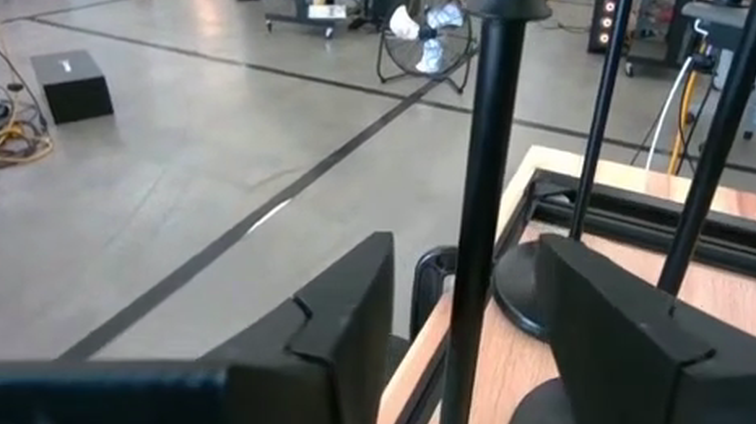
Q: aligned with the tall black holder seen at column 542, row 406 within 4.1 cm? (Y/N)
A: N
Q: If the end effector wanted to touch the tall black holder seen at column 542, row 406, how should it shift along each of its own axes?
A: 3.4 cm right, then 9.3 cm down, then 5.2 cm forward
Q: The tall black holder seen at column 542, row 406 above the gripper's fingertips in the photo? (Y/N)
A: N
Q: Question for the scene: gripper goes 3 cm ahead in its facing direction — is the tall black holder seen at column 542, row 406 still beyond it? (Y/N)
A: Y
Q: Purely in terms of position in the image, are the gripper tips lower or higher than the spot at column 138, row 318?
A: higher
